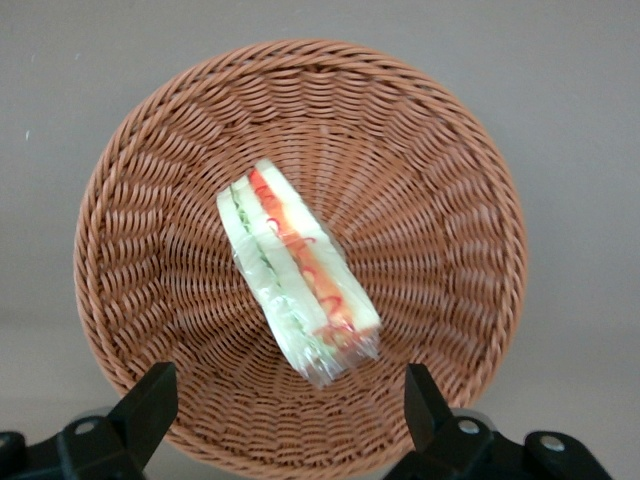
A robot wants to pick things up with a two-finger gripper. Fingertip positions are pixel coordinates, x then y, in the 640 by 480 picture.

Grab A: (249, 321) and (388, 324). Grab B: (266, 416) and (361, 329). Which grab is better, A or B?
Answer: A

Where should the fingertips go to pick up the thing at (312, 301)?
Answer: [[261, 339], [361, 250]]

